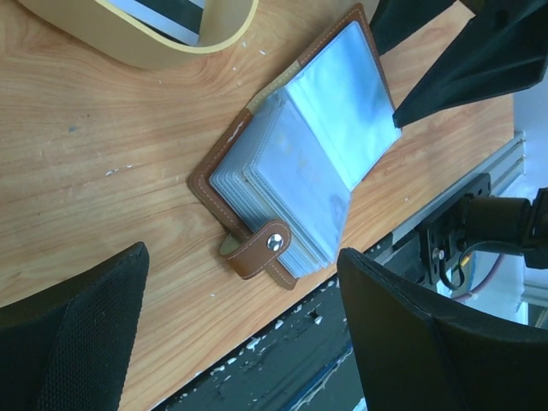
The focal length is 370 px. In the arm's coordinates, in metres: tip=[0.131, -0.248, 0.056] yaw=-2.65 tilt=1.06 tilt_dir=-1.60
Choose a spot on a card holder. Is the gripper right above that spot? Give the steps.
Card holder: at (250, 250)
Going straight down, the gripper lands at: (178, 243)
Offset right in the image ≈ 0.033 m
Offset up in the image ≈ -0.003 m
Image right, in the arm's axes = (cos(yaw), sin(yaw)) = (cos(-2.65), sin(-2.65)) = (-0.882, -0.472)
Image up, in the arm's axes = (-sin(yaw), cos(yaw)) = (0.472, -0.882)
Move = offset right · image right + offset up · image up = 0.033 · (-0.882, -0.472) + (-0.003) · (0.472, -0.882) = (-0.031, -0.013) m
Goal = tip + move = (0.131, -0.248) + (-0.031, -0.013) = (0.100, -0.261) m
Length of the move = √((-0.031)² + (-0.013)²) = 0.034 m
Lined up (within 0.02 m)? 0.034 ≥ 0.02, so no
